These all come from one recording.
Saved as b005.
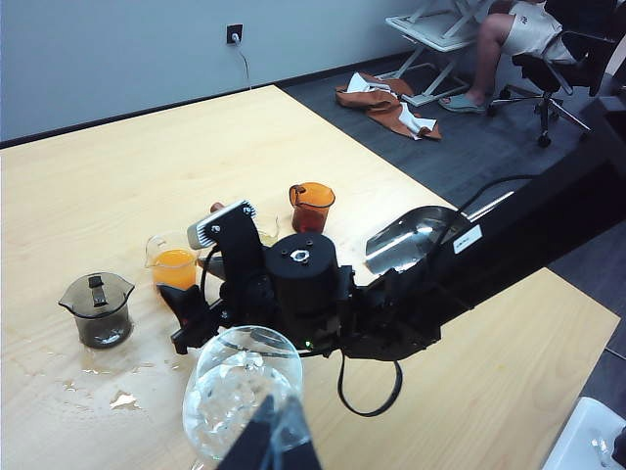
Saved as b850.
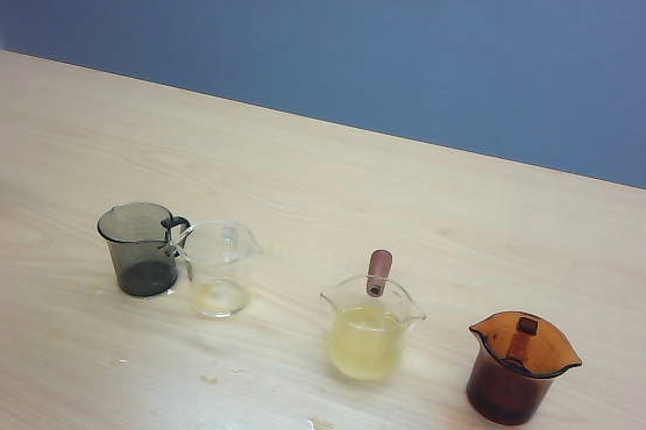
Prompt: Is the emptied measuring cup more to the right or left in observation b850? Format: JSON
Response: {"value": "right"}

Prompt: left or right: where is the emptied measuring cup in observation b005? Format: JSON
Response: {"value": "left"}

